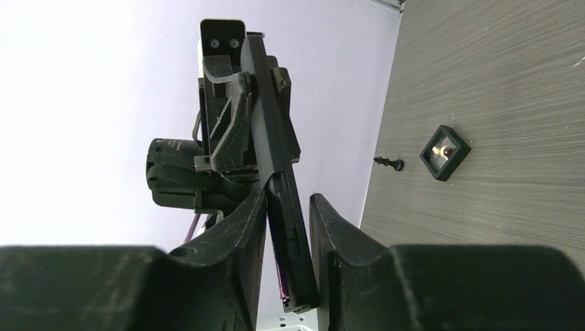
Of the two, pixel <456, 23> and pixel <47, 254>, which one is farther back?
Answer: Pixel <456, 23>
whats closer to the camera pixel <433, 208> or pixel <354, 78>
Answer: Pixel <433, 208>
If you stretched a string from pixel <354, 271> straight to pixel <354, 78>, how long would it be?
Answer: 32.3 in
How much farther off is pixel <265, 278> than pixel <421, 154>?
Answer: 8.8 in
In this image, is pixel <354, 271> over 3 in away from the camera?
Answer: No
